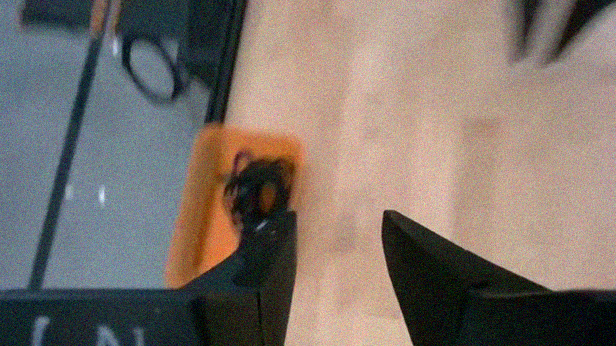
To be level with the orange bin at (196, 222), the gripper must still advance 234 mm.
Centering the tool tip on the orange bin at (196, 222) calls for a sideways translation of 147 mm left.
